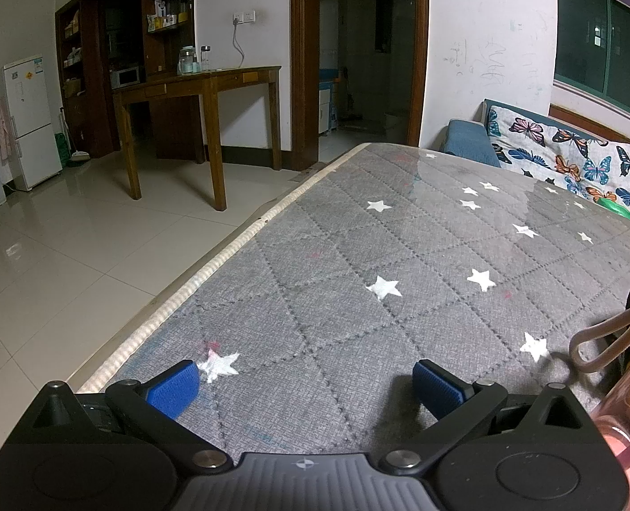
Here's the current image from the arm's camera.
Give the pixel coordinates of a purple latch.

I can't see the purple latch here.

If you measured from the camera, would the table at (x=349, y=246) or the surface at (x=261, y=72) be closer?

the table at (x=349, y=246)

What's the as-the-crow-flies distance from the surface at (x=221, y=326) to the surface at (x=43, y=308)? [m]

1.45 m

